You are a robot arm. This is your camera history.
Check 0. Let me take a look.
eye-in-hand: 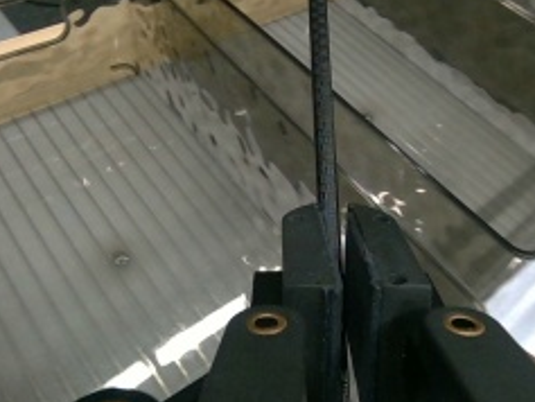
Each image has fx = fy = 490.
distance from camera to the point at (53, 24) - 10.9 inches
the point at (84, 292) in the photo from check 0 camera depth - 9.0 inches
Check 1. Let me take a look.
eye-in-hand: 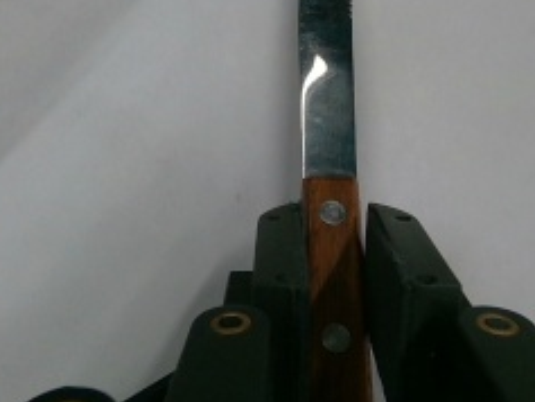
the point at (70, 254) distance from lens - 5.0 inches
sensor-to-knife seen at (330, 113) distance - 4.2 inches
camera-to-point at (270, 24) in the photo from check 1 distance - 6.1 inches
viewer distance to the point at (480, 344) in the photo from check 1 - 2.5 inches
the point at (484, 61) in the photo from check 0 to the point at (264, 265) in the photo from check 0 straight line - 8.4 inches
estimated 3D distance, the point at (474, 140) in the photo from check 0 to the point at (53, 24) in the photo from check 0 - 10.4 inches
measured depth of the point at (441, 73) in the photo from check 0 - 13.9 inches
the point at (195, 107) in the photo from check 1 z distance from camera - 5.6 inches
